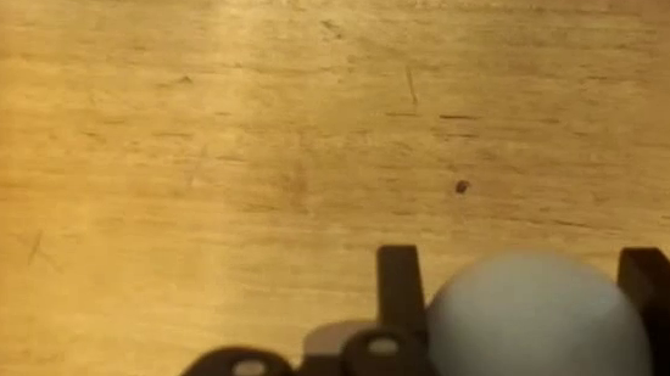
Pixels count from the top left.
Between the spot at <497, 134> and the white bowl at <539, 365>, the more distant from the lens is the spot at <497, 134>.
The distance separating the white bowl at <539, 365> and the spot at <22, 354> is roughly 0.247 m.
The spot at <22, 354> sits 0.336 m from the camera.
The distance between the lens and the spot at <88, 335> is 0.331 m.
